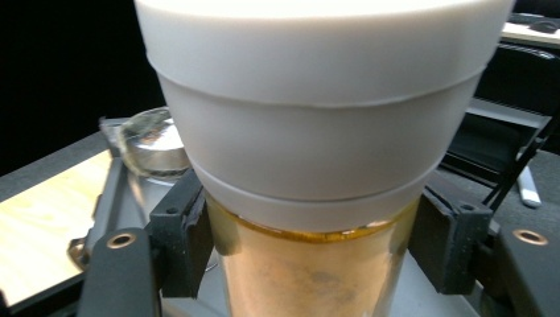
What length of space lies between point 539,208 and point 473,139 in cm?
78.4

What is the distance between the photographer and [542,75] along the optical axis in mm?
783

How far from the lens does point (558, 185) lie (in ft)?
6.200

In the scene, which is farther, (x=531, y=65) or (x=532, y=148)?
(x=532, y=148)

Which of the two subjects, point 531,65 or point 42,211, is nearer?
point 42,211

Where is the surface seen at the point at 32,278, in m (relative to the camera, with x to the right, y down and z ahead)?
(-0.240, 0.117, 0.277)

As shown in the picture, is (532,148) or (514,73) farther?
(532,148)

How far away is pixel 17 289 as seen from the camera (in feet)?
0.880

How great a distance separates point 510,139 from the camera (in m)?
1.382

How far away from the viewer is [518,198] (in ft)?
5.774

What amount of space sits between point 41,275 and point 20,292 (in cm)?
1.9

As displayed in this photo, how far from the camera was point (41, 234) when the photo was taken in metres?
0.317

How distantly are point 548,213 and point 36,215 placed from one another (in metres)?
2.302

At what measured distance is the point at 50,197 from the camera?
362mm

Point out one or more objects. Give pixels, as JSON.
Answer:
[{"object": "white-capped amber jar", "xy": [317, 198]}]

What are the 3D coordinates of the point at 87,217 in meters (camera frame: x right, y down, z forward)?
(-0.229, 0.071, 0.340)

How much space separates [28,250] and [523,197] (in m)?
2.265

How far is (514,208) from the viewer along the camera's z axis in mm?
1687
